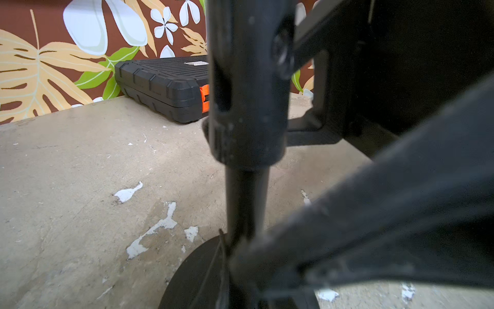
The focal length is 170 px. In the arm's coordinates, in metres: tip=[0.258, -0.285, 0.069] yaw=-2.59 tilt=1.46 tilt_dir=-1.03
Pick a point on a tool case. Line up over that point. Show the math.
Tool case: pixel (165, 83)
Spot straight below the gripper: (241, 301)
Offset right in the picture ≈ -0.148 m
Offset up in the picture ≈ 0.284 m
Picture right, in the arm's axes = (cos(yaw), sin(yaw)) = (cos(-2.59), sin(-2.59)) = (-0.852, -0.524)
Picture up, in the arm's axes = (-sin(yaw), cos(yaw)) = (0.524, -0.852)
Move = offset right × picture right + offset up × picture up = -0.148 × (-0.852, -0.524) + 0.284 × (0.524, -0.852) = (0.275, -0.164) m
Target = tip + move = (0.258, -0.285) + (0.275, -0.164) = (0.533, -0.449) m
Distance to move = √(0.275² + (-0.164)²) = 0.320 m
Lined up before the move (within 0.02 m)? 0.320 ≥ 0.02, so no
